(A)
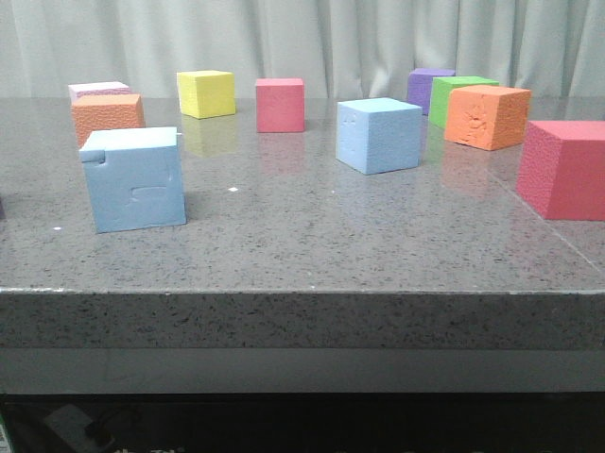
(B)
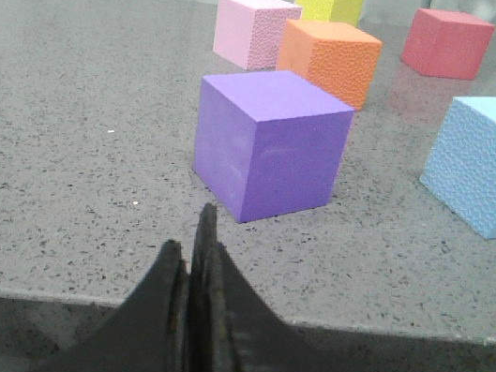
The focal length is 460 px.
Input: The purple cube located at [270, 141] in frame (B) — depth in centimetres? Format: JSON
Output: {"estimate_cm": 22.0}
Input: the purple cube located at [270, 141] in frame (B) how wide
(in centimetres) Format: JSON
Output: {"estimate_cm": 8.2}
